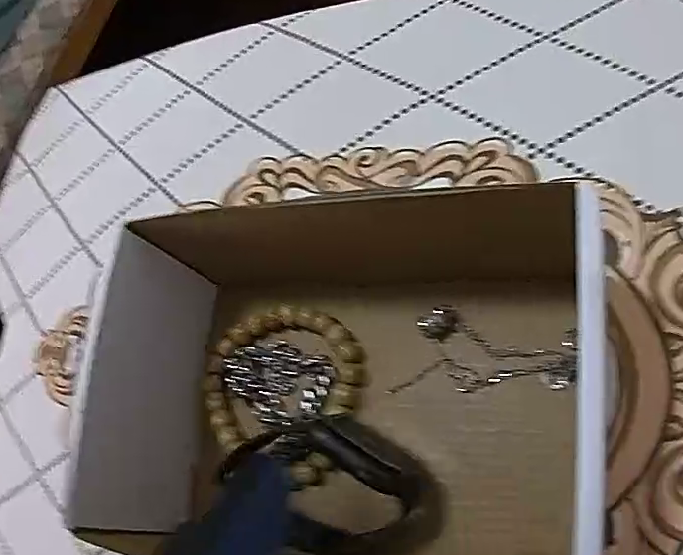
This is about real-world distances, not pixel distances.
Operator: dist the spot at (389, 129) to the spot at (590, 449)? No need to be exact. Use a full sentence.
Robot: The distance separating the spot at (389, 129) and the spot at (590, 449) is roughly 19 centimetres.
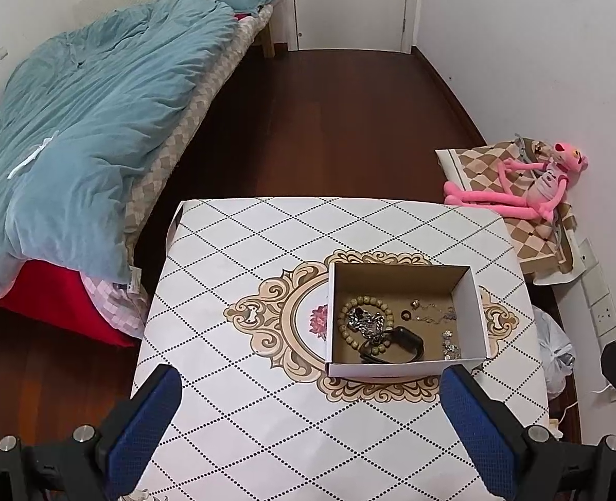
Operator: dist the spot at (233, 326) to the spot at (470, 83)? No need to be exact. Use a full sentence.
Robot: The distance separating the spot at (233, 326) and the spot at (470, 83) is roughly 155 centimetres.
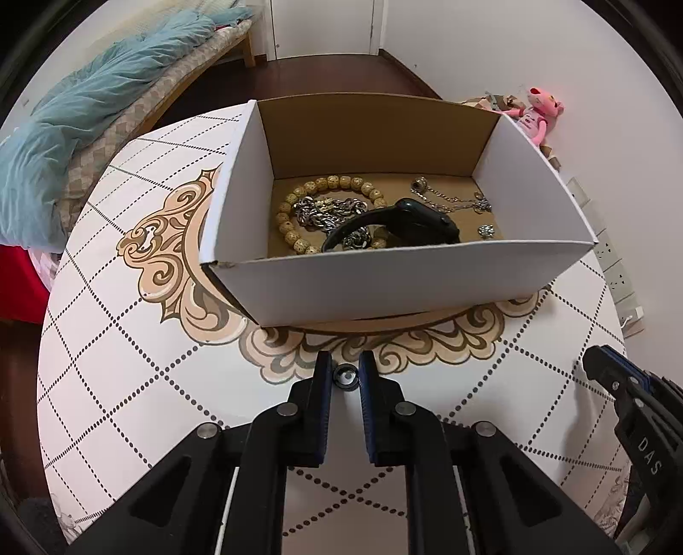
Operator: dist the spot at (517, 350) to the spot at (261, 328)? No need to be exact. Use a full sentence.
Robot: The distance separating the spot at (517, 350) and the spot at (261, 328) is roughly 15 centimetres.
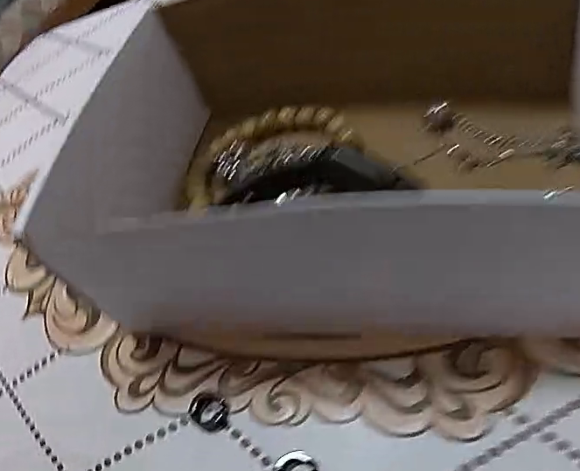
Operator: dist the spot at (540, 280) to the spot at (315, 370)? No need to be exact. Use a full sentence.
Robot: The distance separating the spot at (540, 280) and the spot at (315, 370) is roughly 8 centimetres.
